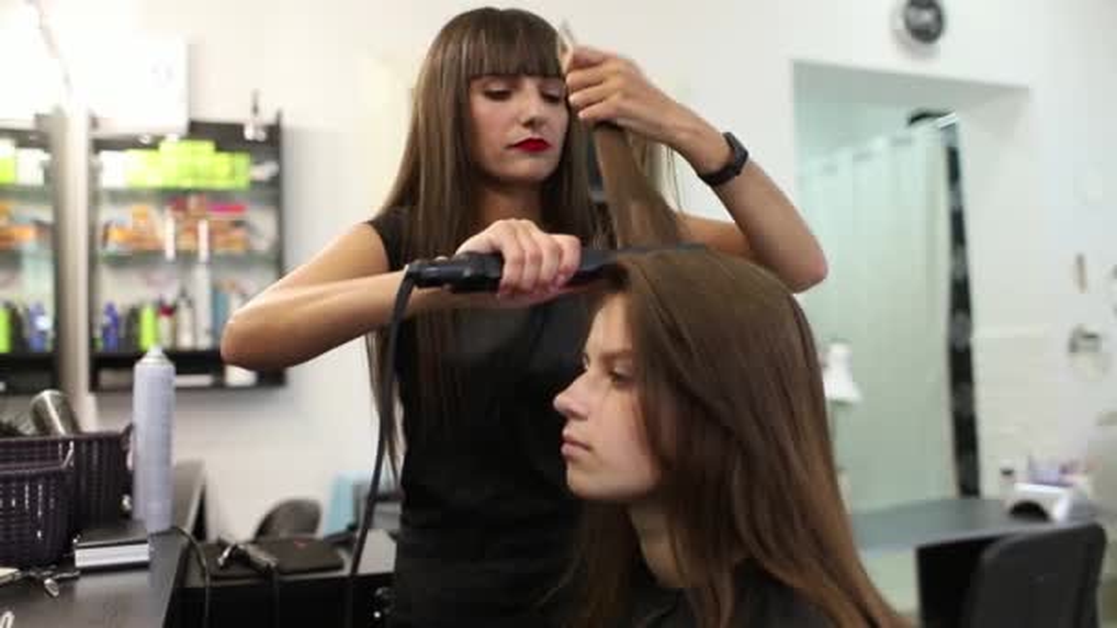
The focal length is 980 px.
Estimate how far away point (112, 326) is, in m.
2.496
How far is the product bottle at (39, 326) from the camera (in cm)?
240.2
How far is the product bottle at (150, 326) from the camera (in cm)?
253.5
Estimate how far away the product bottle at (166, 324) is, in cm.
255.7
